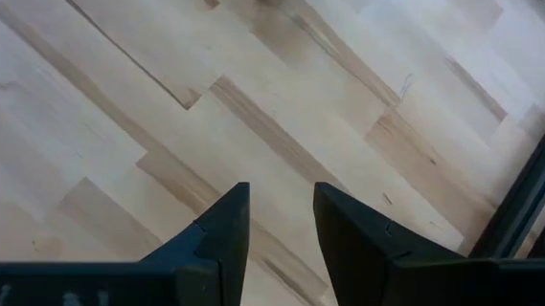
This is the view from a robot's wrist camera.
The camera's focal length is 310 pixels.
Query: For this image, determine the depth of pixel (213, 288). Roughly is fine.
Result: approx. 5cm
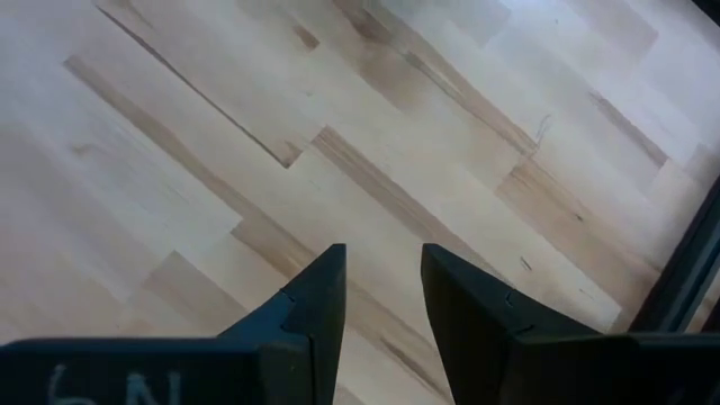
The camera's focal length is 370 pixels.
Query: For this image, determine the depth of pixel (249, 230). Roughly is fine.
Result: approx. 25cm
